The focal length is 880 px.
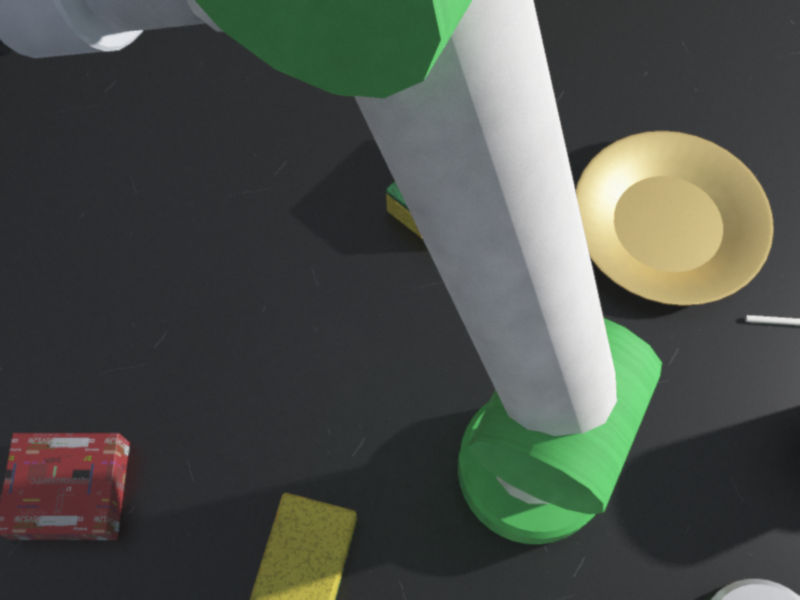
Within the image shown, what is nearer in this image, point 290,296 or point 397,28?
point 397,28

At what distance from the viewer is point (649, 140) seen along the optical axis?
766 mm

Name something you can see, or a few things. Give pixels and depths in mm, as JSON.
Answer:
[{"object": "box", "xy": [63, 487], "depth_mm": 637}]

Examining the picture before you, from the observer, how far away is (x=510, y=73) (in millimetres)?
267

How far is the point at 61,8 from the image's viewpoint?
1.215 feet

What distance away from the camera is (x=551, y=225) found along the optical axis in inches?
13.03

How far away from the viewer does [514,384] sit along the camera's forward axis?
0.429m

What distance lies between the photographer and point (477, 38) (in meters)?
0.250

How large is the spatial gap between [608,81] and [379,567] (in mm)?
479

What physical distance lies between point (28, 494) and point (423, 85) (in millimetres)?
509

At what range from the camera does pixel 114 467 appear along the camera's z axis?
644 millimetres

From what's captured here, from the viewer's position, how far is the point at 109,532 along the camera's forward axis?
63.3 centimetres

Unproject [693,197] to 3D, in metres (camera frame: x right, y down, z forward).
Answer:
(0.253, -0.088, 0.758)

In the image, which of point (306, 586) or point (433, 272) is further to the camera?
point (433, 272)

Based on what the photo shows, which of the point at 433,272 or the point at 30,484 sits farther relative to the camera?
the point at 433,272

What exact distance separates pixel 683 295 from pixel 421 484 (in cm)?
25.9

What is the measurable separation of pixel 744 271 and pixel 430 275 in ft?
0.838

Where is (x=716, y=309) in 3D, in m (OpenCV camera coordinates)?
(0.259, 0.008, 0.720)
